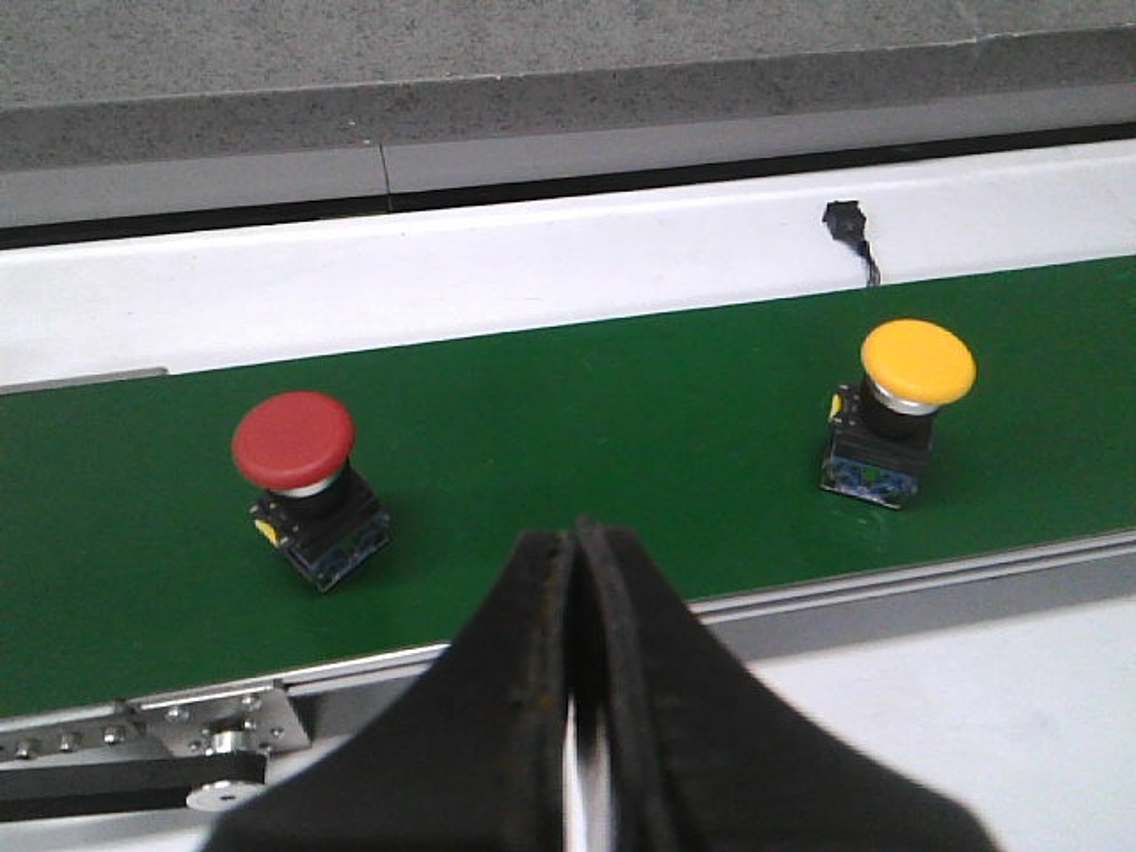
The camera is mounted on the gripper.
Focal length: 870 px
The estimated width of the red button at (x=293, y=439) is 3.9 centimeters.
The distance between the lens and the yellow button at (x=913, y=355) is 31.6 centimeters.
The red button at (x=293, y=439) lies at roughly 28.7 centimeters from the camera.
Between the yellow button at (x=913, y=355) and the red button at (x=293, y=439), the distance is 21.9 centimeters.
